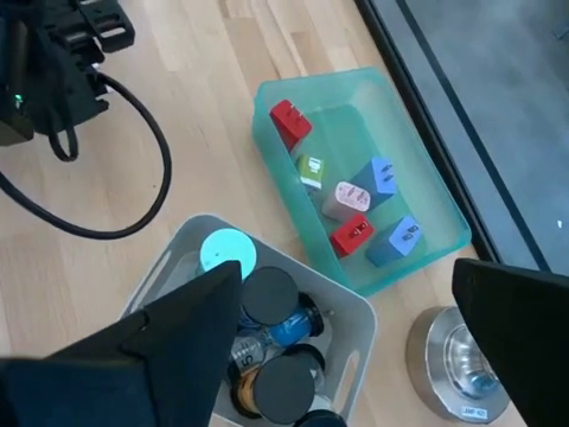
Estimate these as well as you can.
> Estimate depth: the surface at <400, 282>. I need it in m.
Estimated at 0.463 meters.
> camera distance: the surface at <513, 349> less than the surface at <352, 279>?
yes
> As seen in the photo, which lies farther from the camera: the surface at <465, 388> or the surface at <504, 90>?
Farther: the surface at <504, 90>
> Give me the range from the camera to the surface at <180, 349>. I need it in m.
0.072 meters, roughly.
> What's the range from the camera to the surface at <213, 32>? I need it in m.
The depth is 0.514 meters.
> Determine the distance from the surface at <513, 349> to the surface at <352, 279>. I need it in m.
Roughly 0.371 meters.
